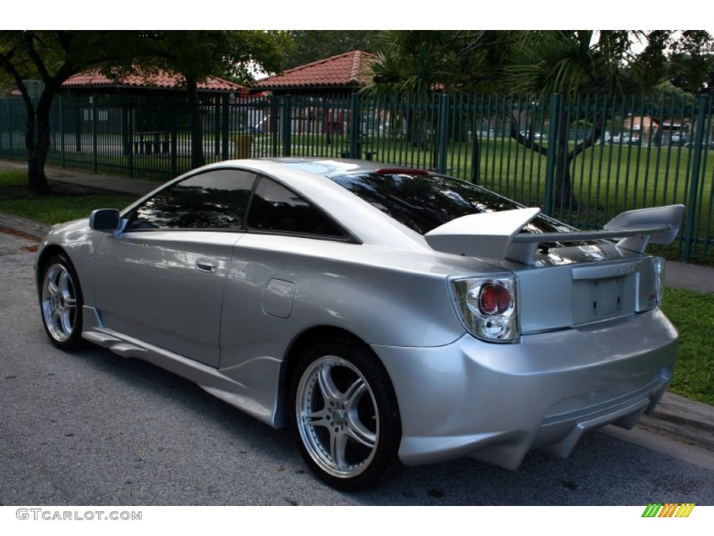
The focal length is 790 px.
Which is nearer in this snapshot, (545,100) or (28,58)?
(545,100)

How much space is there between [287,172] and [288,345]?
1.03m

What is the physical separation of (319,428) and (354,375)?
1.28ft

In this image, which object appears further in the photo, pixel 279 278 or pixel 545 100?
pixel 545 100

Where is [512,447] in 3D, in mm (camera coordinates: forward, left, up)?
(3279, -642, -740)

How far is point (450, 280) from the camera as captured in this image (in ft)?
10.7

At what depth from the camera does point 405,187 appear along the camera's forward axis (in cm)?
433

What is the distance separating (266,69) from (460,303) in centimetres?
1821

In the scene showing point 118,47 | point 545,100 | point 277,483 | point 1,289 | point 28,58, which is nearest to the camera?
point 277,483

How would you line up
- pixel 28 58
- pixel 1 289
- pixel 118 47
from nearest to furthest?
pixel 1 289 < pixel 118 47 < pixel 28 58

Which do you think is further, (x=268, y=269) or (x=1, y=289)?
(x=1, y=289)

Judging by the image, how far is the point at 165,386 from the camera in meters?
5.15

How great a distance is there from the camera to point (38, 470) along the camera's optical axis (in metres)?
3.83

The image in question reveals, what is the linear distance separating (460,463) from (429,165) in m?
9.74

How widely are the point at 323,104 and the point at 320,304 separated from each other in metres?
11.9

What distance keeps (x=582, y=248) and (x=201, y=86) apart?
29.6 meters

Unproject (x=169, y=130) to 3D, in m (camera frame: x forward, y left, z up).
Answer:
(19.84, 4.69, 3.45)

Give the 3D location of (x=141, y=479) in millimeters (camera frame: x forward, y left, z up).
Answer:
(3762, 1021, -1001)

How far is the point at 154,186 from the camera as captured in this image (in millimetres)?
19422

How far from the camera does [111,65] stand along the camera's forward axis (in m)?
17.1

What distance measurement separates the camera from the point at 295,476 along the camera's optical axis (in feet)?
12.7

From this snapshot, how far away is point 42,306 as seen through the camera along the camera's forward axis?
19.7 feet

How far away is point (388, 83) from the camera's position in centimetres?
1447
